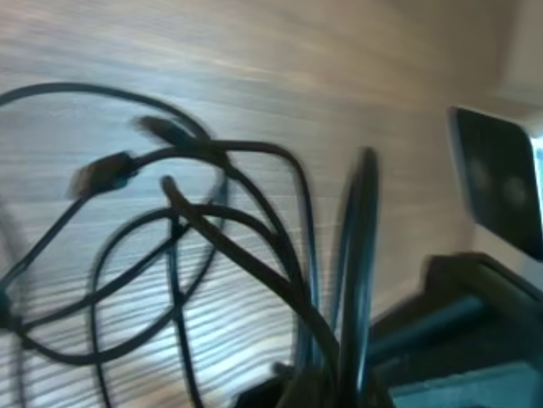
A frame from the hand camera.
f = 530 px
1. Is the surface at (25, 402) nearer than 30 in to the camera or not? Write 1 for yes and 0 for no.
1
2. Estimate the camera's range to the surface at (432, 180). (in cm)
68.4 cm
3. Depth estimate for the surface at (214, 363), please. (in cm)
43.0 cm
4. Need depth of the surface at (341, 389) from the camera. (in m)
0.081 m
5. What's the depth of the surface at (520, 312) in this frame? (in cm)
14.7 cm
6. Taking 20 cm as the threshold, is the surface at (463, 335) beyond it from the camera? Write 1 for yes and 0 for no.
0
